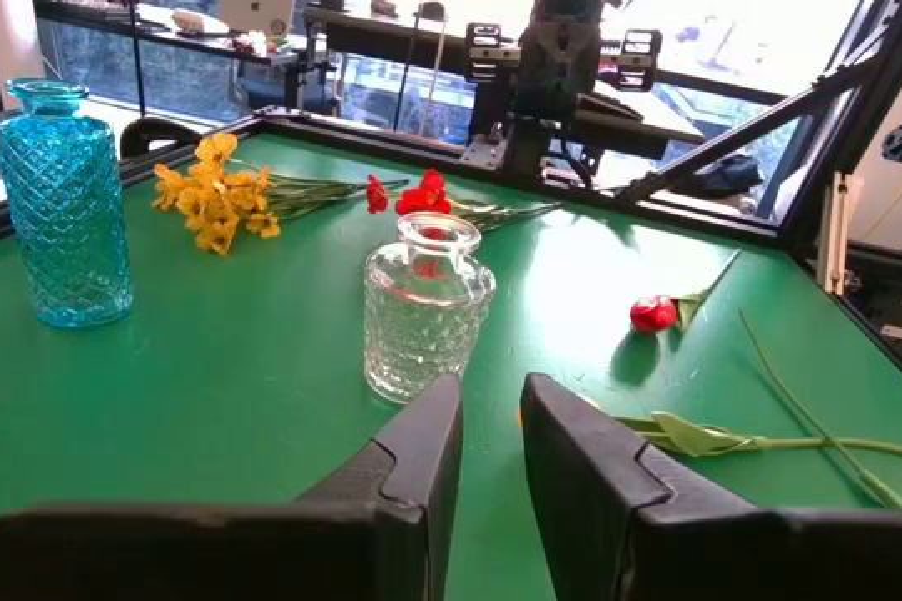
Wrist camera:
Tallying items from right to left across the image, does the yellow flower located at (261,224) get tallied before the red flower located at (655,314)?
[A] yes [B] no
[B] no

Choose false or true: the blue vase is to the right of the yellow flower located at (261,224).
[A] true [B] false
[B] false

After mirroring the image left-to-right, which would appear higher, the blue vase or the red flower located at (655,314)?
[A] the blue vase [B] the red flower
[A] the blue vase

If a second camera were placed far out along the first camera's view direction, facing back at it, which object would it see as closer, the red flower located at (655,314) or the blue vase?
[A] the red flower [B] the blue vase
[A] the red flower

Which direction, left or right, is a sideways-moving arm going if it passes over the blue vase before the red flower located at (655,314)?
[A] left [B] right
[B] right

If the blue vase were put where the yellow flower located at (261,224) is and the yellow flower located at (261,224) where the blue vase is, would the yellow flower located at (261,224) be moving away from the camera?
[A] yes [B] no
[B] no

